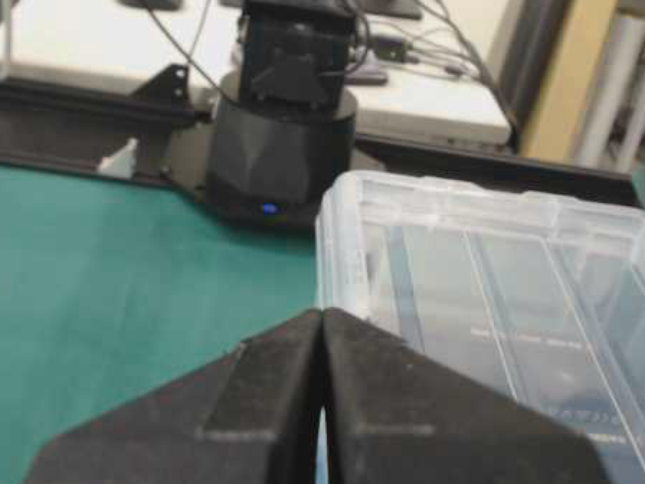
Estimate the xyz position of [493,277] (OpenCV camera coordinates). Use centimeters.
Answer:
(9.4, 1.9, 51.6)

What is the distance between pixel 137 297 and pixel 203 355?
0.257 ft

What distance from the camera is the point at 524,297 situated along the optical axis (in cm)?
52.3

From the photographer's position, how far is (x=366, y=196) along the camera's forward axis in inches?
19.41

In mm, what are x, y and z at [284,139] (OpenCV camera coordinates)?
(-31, -85, 777)

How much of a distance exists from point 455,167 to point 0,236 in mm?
461

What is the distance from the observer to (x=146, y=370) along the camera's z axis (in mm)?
587

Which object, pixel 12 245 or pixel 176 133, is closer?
pixel 12 245

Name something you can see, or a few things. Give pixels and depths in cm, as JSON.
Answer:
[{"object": "lid", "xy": [549, 288], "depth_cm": 52.1}, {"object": "arm bases", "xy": [282, 128], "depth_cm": 77.3}]

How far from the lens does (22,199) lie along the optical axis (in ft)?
2.466

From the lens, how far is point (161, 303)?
25.84 inches

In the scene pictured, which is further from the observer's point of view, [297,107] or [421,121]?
[421,121]

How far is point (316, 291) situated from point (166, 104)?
0.347 m

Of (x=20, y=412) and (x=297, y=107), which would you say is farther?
(x=297, y=107)

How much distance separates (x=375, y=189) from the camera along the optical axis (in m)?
0.491

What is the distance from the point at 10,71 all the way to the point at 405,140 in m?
0.455

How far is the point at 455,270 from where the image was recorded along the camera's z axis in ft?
1.680

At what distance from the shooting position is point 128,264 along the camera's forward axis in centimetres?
69.3
